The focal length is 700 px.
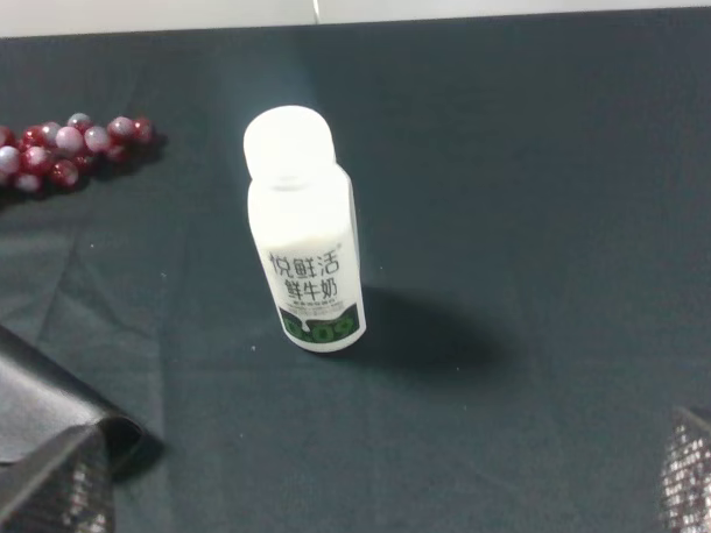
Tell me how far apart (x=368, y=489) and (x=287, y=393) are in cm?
7.5

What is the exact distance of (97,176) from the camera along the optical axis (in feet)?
1.78

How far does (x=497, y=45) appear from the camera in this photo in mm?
615

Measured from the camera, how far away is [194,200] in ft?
1.71

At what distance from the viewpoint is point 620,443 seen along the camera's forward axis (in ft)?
1.23

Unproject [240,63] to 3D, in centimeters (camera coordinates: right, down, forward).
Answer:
(-10.2, -18.1, 62.9)

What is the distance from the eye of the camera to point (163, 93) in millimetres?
607

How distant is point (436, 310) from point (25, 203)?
1.049 feet

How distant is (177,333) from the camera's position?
0.44m

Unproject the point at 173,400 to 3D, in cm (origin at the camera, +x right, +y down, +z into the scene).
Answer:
(-10.7, 7.9, 41.3)

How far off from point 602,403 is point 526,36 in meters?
0.36

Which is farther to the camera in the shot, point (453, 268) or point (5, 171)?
point (5, 171)

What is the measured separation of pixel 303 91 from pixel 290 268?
0.28 meters

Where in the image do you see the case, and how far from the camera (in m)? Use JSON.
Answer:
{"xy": [28, 397], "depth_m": 0.385}

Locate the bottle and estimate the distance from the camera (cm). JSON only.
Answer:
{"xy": [302, 239], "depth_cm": 34.0}

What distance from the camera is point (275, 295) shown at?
1.282ft

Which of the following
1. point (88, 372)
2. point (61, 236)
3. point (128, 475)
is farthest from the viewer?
point (61, 236)

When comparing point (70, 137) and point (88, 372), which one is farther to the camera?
point (70, 137)

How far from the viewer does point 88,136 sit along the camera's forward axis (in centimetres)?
52.1
